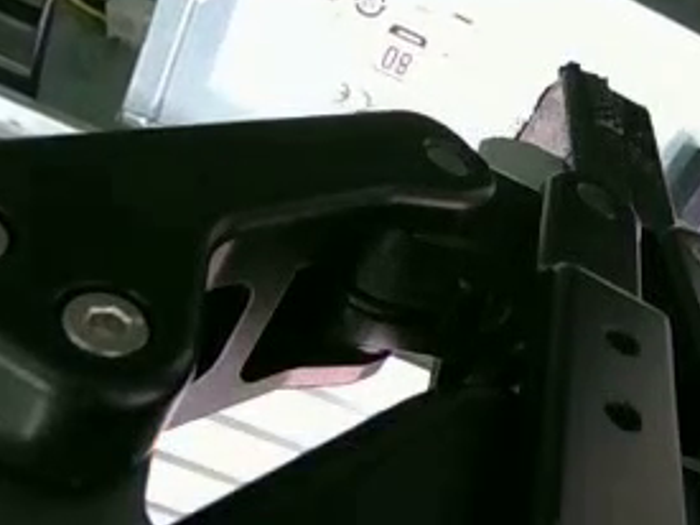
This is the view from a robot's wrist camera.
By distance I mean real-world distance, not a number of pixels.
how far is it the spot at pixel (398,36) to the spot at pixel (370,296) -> 4.6 in
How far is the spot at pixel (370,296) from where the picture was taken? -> 4.3 in
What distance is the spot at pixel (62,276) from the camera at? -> 3.2 in
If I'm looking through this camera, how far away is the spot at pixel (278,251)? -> 3.9 in
